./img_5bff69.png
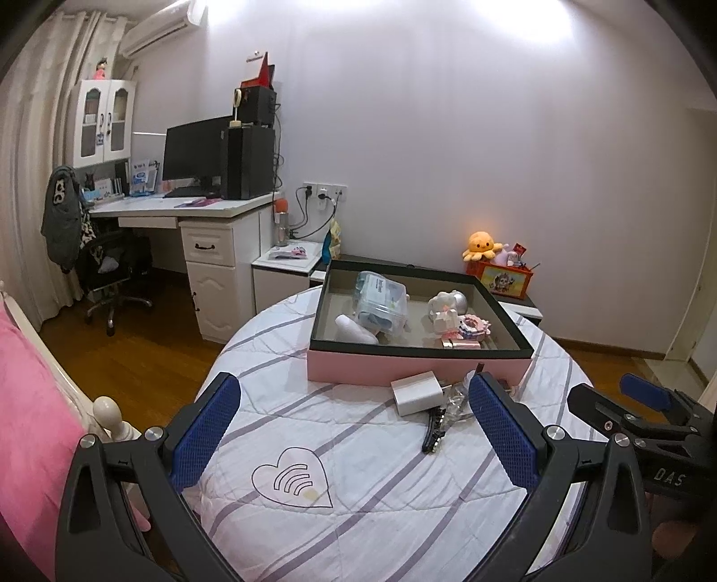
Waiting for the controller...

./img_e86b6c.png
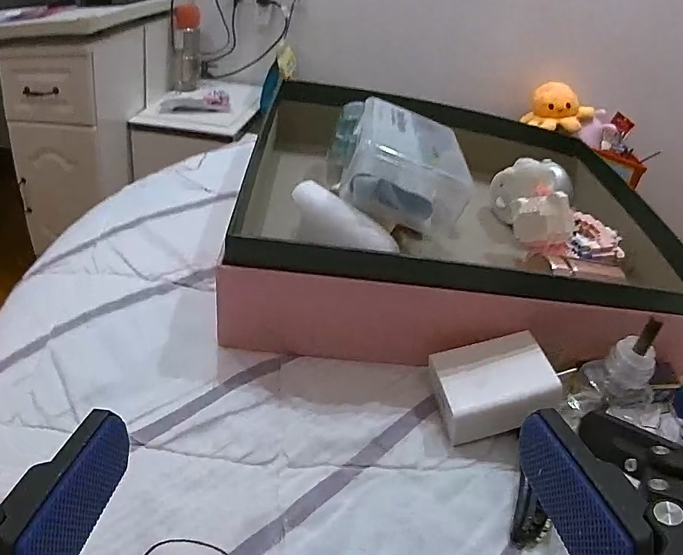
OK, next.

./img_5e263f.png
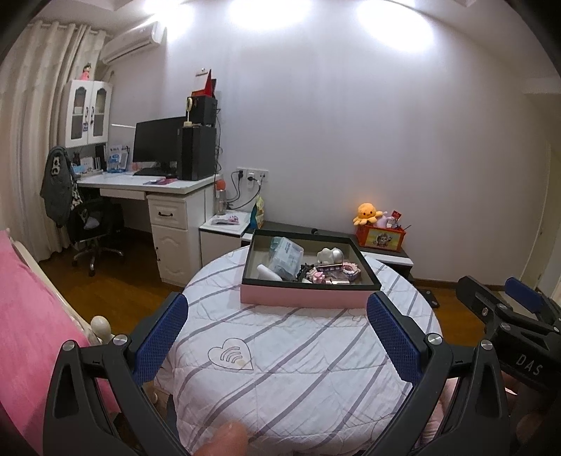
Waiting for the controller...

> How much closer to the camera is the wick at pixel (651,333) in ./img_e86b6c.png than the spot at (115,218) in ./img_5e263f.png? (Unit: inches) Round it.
52 inches
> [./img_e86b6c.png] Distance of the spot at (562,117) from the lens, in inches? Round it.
44 inches
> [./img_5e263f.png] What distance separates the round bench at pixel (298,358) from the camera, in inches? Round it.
11 inches
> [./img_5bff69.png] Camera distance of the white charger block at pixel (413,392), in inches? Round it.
11 inches
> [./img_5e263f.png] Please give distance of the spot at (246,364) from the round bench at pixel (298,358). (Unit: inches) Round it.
3 inches
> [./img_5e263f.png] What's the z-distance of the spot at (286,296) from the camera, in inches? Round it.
15 inches
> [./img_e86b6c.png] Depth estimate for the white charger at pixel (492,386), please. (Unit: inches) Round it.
7 inches
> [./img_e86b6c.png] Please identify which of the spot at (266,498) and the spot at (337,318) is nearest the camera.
the spot at (266,498)
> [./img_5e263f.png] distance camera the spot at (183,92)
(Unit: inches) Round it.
56 inches
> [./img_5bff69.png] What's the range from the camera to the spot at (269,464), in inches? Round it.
8 inches
